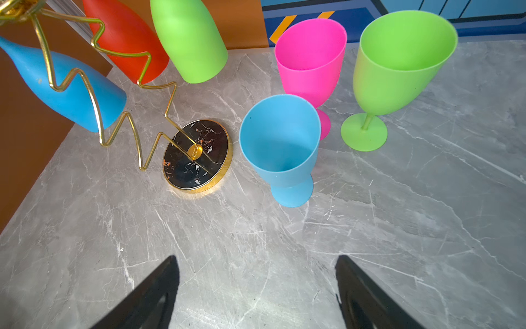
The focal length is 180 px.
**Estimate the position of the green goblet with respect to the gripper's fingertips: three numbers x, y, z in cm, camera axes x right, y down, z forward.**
18.2, -18.2, 12.3

